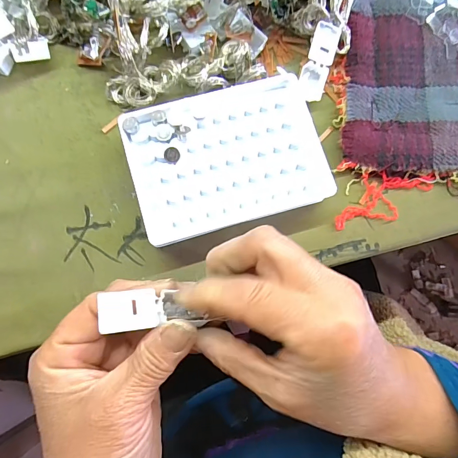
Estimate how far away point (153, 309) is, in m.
0.180
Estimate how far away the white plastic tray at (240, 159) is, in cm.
25.6
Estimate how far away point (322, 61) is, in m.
0.276
